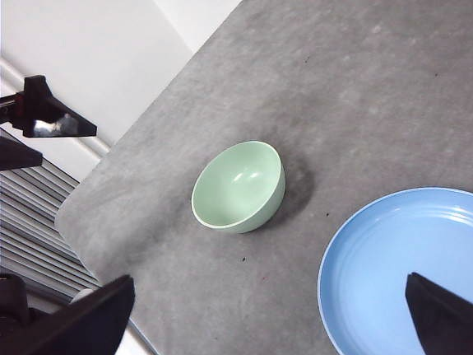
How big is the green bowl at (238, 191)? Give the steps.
Physical size ≈ 13.7 cm
Edge pixels: (204, 225), (277, 153)
Size in the image = √((277 − 204)² + (225 − 153)²) = 103 px
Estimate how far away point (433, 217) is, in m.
0.385
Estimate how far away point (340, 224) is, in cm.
43.9
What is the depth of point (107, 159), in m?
0.790
